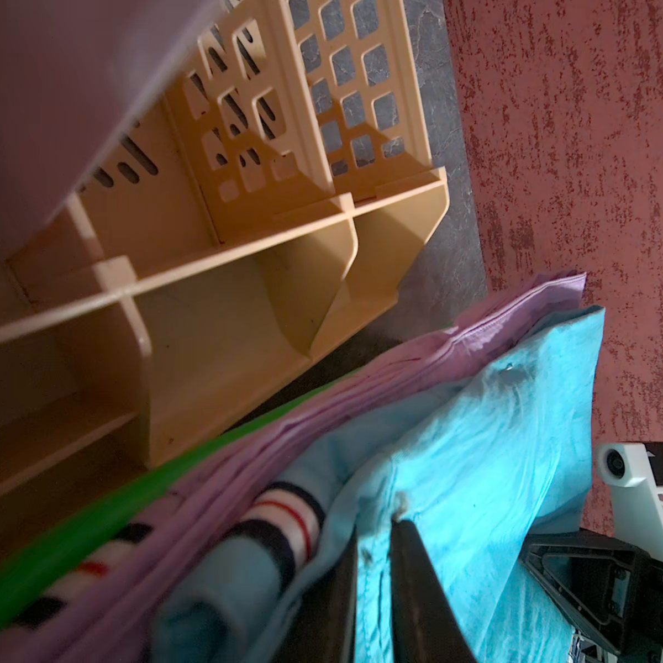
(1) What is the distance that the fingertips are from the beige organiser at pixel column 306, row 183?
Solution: 12.7 centimetres
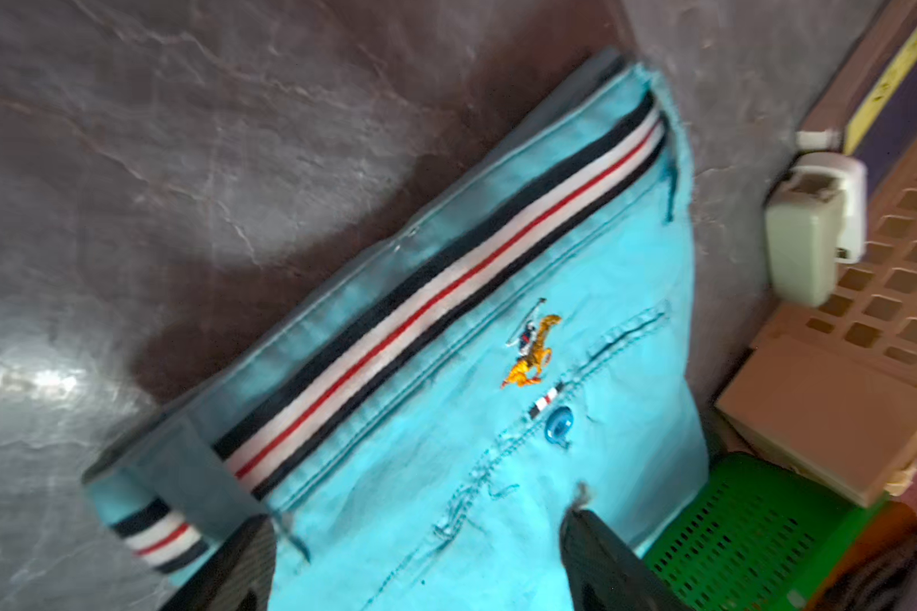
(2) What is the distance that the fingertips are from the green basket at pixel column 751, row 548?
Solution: 34.9 centimetres
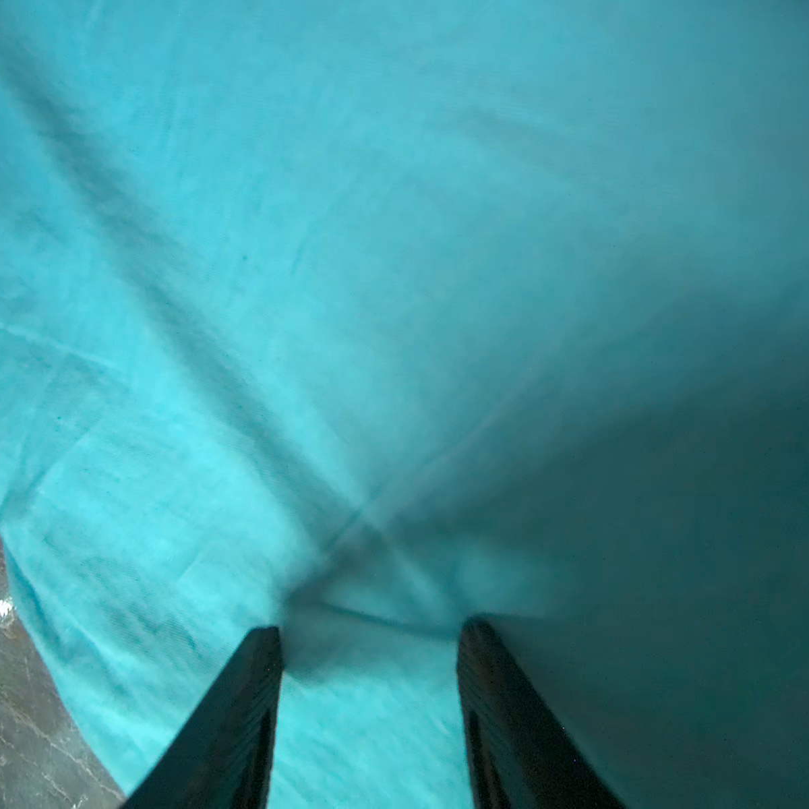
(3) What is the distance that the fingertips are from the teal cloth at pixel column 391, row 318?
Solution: 6.6 centimetres
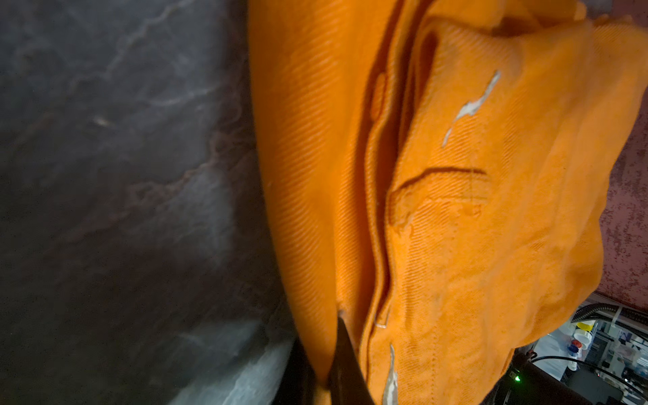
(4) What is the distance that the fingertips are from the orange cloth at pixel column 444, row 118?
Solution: 9.0 centimetres
